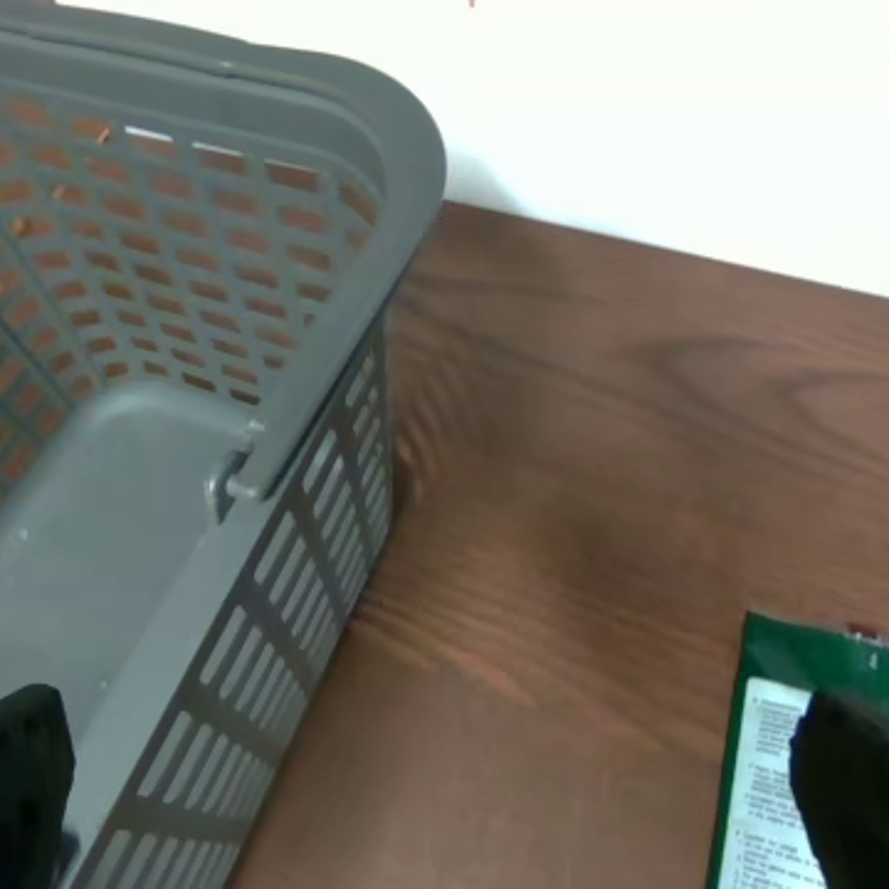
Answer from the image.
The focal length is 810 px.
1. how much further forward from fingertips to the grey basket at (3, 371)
~36.4 centimetres
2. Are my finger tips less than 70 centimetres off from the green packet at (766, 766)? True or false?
true
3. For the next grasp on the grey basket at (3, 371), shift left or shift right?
left
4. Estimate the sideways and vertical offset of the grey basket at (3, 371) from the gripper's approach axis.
left 24.7 centimetres; down 9.3 centimetres
